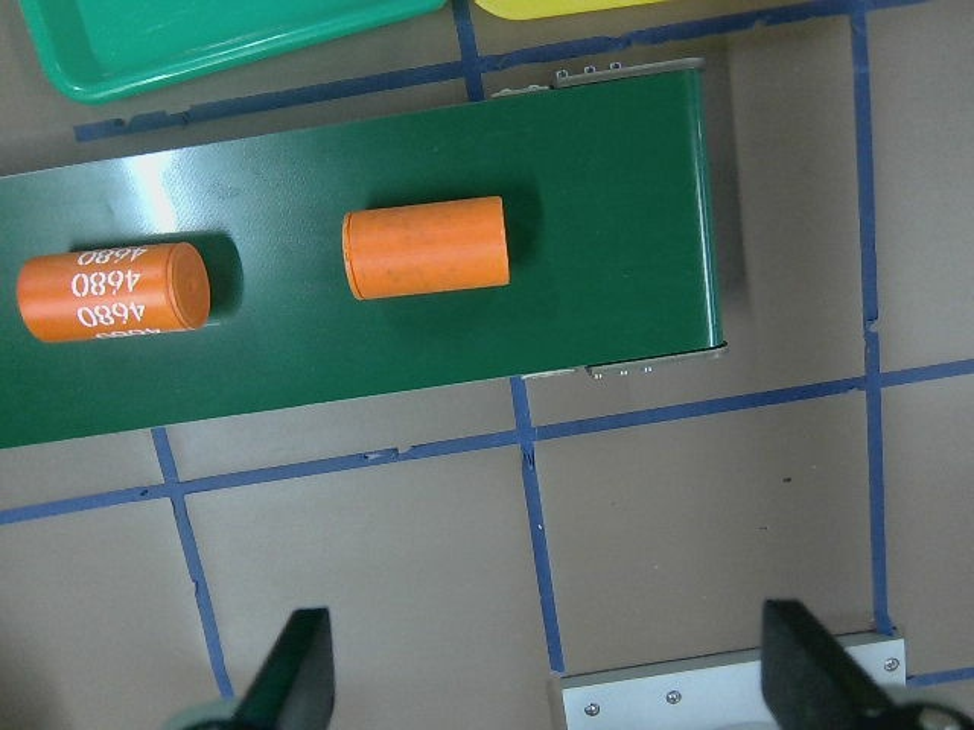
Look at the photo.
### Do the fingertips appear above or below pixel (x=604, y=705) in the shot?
Above

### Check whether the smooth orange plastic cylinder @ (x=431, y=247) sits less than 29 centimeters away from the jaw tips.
Yep

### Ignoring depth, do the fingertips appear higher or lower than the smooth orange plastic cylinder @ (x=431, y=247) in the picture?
Lower

